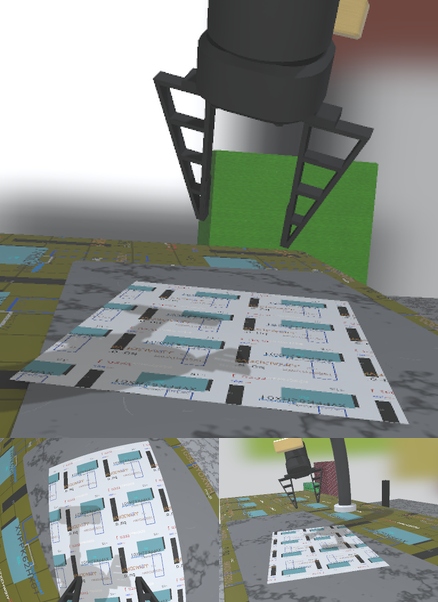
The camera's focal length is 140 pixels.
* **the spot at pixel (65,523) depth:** 0.236m
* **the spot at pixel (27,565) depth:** 0.241m
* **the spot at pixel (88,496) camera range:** 0.237m
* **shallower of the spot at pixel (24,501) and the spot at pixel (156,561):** The spot at pixel (156,561)
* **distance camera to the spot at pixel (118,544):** 0.211m
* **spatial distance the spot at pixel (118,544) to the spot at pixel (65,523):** 0.099m
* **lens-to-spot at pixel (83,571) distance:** 0.213m
